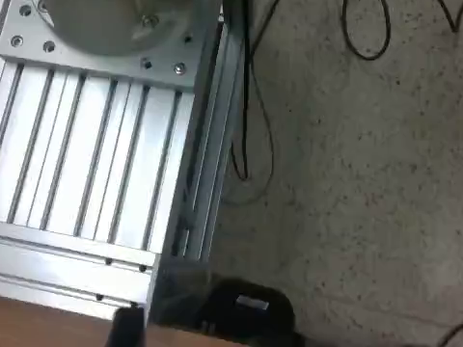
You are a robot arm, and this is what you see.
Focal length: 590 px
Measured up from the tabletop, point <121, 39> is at 53mm.
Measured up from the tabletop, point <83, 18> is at 87mm.
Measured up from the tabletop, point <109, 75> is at 16mm.
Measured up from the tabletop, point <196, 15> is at 28mm.
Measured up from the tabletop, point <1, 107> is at 0mm.
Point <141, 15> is 73mm above the tabletop.
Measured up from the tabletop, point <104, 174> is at 0mm.
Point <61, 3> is 100mm above the tabletop.
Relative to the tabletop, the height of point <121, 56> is 26mm.
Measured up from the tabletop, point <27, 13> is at 22mm.
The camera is 501mm above the tabletop.
